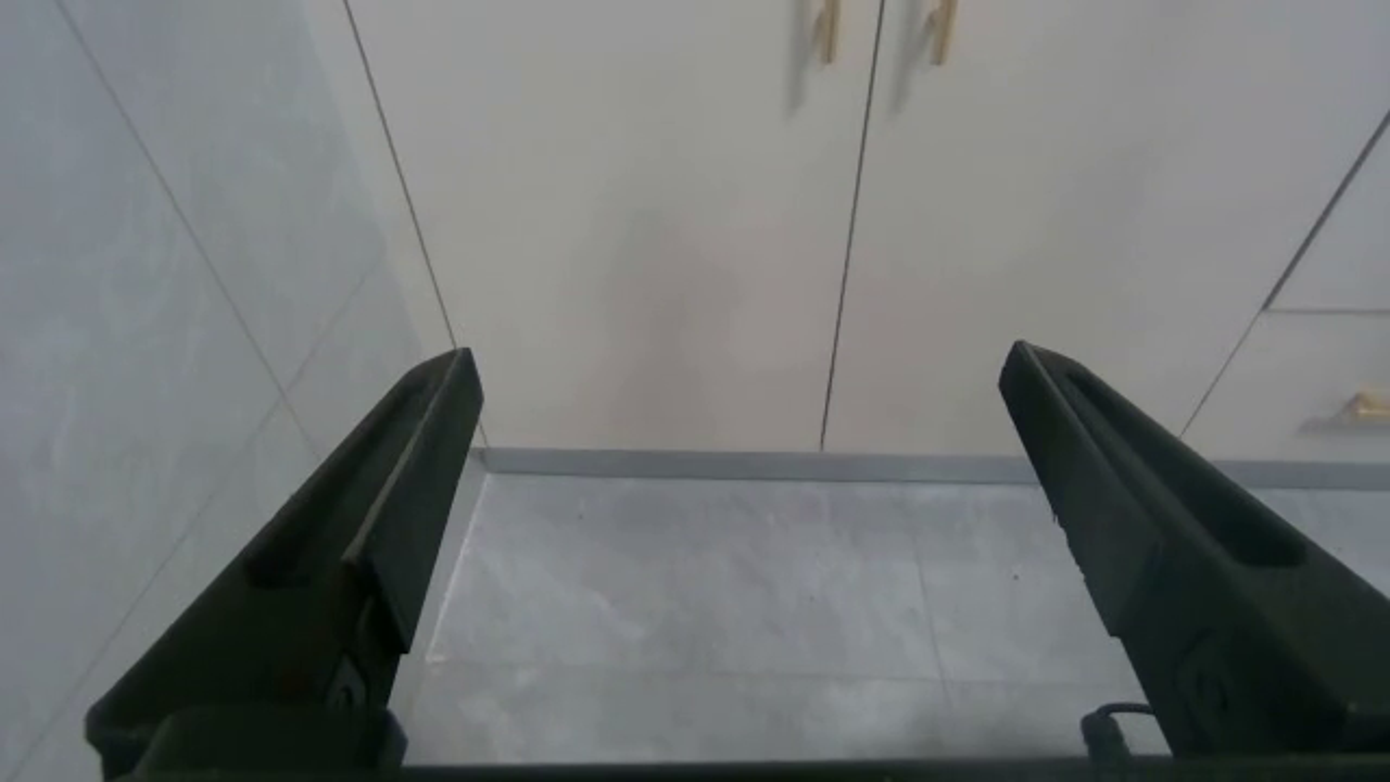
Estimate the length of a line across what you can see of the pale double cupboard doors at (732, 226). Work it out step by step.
True size ≈ 83.9 cm
Edges: (422, 226), (1308, 226)
Size in pixels = 1308 - 422 = 886 px
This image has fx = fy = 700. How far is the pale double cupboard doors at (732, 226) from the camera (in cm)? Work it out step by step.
Depth = focal length × true size / size in pixels = 700 × 83.9 / 886 = 66.3 cm
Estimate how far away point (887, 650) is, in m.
0.780
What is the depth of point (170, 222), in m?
0.423
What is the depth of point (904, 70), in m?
0.557
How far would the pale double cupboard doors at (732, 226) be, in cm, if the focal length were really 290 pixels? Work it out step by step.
Depth = focal length × true size / size in pixels = 290 × 83.9 / 886 = 27.5 cm
